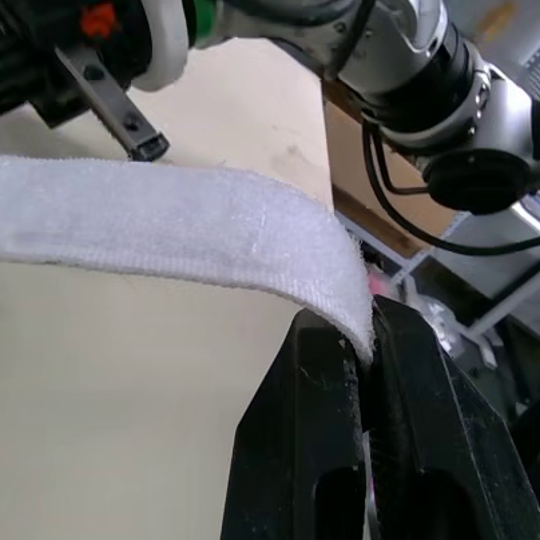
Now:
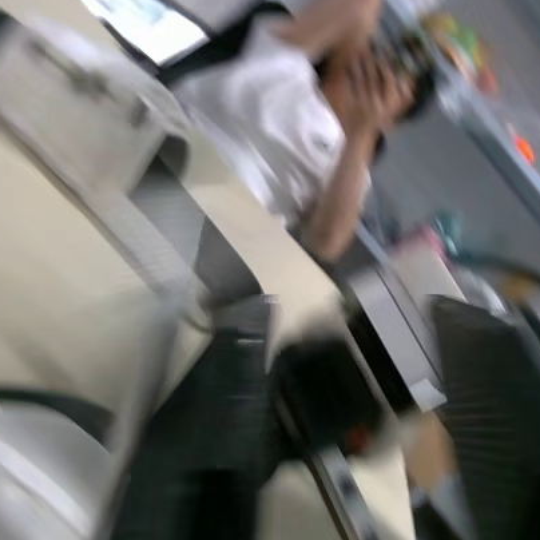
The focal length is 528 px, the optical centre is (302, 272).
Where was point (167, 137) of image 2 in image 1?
out of view
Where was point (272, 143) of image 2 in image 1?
out of view
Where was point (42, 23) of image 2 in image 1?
out of view
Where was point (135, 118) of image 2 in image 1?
out of view
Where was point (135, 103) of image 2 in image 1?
out of view
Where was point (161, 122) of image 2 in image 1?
out of view
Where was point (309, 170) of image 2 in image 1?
out of view
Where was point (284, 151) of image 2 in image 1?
out of view
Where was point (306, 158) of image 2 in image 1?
out of view
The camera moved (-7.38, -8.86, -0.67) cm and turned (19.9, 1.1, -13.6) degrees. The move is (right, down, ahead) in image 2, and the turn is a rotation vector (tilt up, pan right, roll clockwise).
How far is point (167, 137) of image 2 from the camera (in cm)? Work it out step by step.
In image 1: out of view, so can't triangulate
Depth ≈ 32.6 cm
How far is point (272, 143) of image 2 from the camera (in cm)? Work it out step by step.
In image 1: out of view, so can't triangulate
Depth ≈ 103.9 cm
